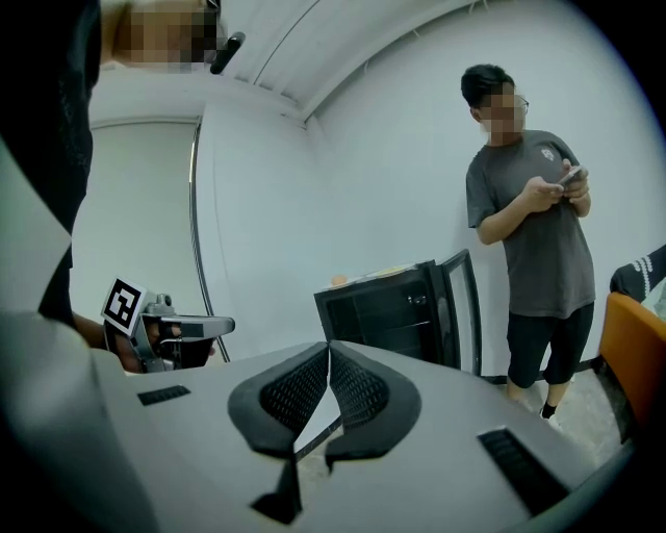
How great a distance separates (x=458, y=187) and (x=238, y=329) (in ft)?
5.138

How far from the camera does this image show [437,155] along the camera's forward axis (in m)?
0.826

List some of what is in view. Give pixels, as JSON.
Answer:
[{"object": "fridge door", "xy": [465, 307]}]

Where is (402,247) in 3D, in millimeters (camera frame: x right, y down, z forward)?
(557, -130, 1134)

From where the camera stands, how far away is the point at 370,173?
121.0 centimetres

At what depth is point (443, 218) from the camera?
0.892 m

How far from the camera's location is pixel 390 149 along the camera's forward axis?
1.047m

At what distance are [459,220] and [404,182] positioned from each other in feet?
1.571

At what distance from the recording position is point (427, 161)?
2.913ft

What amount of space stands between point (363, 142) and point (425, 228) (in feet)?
3.113

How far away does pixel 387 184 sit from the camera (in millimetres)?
1128

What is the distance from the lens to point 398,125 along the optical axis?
37.61 inches

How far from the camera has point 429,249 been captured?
99.1 centimetres

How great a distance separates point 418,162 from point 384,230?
578 millimetres

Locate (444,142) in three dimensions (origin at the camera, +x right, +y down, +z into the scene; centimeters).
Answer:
(78.5, -83.1, 76.0)
